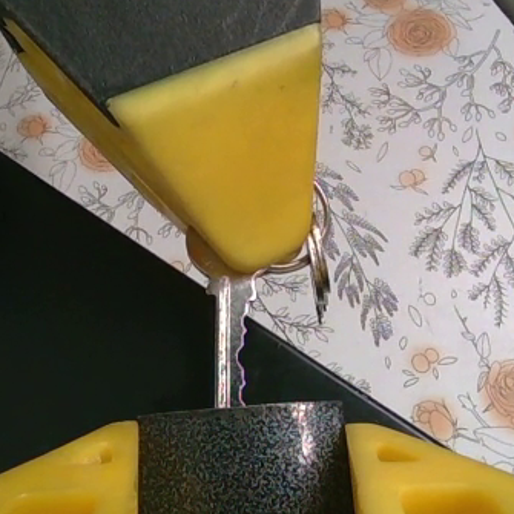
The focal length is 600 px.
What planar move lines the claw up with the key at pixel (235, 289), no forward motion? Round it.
0cm to the left and 2cm up
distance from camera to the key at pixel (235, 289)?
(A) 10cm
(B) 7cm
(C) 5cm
A
